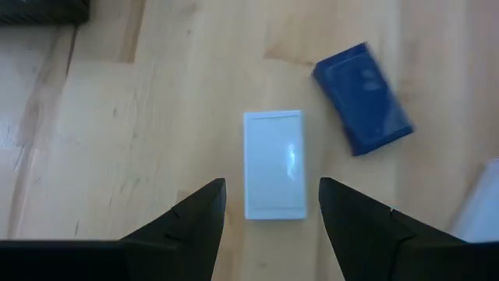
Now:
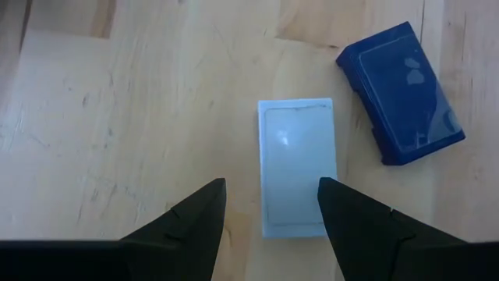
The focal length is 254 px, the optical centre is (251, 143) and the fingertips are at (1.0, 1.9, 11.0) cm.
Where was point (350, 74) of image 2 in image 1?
[323, 84]
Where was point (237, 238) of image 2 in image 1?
[235, 219]
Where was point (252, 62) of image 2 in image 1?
[244, 78]
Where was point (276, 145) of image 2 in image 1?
[257, 148]
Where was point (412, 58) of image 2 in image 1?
[369, 70]
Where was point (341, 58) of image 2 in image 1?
[315, 72]
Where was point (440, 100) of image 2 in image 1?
[392, 102]
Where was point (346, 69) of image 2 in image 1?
[320, 80]
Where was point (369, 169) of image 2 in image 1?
[342, 161]
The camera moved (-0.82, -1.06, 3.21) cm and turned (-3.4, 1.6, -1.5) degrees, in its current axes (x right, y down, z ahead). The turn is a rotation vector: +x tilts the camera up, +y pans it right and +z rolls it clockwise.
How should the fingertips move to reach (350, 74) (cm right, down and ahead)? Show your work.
Same point in image 1: (323, 84)
Lens distortion: small
With the camera's turn undone = (323, 84) rotated by (3.4, -1.6, 1.5) degrees = (318, 70)
Shift in x = 318 - 350 = -32 px
Pixels from centre = 318 - 251 = 67 px
Depth = (focal length * move right - pixels from centre * move ahead) / shift = (254 * (-0.82) - 67 * 3.21) / (-32) = (-208.28 - 215.07) / (-32) = -423.35 / (-32) = 13.2 cm
Right of the camera = (x - centre x) * depth / focal length = (350 - 251) * 13.2 / 254 = 5.1 cm
Down from the camera = (y - centre y) * depth / focal length = (74 - 143) * 13.2 / 254 = -3.6 cm
From the fingertips = (right, down, depth) - fingertips = (5.1, -3.6, 13.2) - (1.0, 1.9, 11.0) = (4.1, -5.5, 2.2) cm
Is that point where the fingertips would close? no
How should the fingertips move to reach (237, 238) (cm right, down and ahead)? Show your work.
Same point in image 1: (235, 219)
Lens distortion: small
With the camera's turn undone = (235, 219) rotated by (3.4, -1.6, 1.5) degrees = (226, 202)
Shift in y = 202 - 238 = -36 px
Pixels from centre = 202 - 143 = 59 px
Depth = (focal length * move down - pixels from centre * move ahead) / shift = (254 * (-1.06) - 59 * 3.21) / (-36) = (-269.24 - 189.39) / (-36) = -458.63 / (-36) = 12.7 cm
Right of the camera = (x - centre x) * depth / focal length = (237 - 251) * 12.7 / 254 = -0.7 cm
Down from the camera = (y - centre y) * depth / focal length = (238 - 143) * 12.7 / 254 = 4.8 cm
From the fingertips = (right, down, depth) - fingertips = (-0.7, 4.8, 12.7) - (1.0, 1.9, 11.0) = (-1.7, 2.9, 1.7) cm
Is that point where the fingertips would close? no
